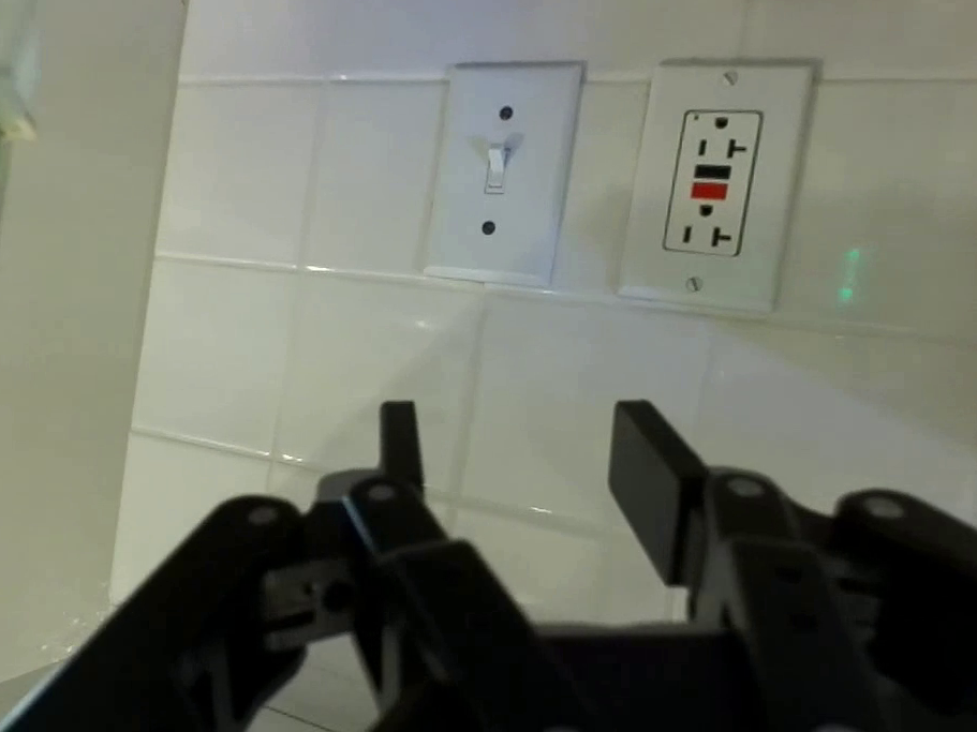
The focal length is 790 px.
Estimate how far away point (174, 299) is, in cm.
49.2
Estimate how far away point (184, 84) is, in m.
0.498
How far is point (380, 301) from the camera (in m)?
0.436
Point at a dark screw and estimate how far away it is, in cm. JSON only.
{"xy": [505, 114], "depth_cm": 40.9}
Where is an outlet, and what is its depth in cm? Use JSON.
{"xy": [713, 185], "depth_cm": 36.6}
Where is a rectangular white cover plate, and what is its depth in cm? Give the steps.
Location: (528, 181)
Opposite edges: (488, 282), (519, 63)
Span in the image = sqrt((519 - 488)**2 + (282 - 63)**2) = 221 px
Physical span ~ 11.5 cm
Depth = focal length * physical span / span in the image = 790 * 11.5 / 221 = 41.1 cm
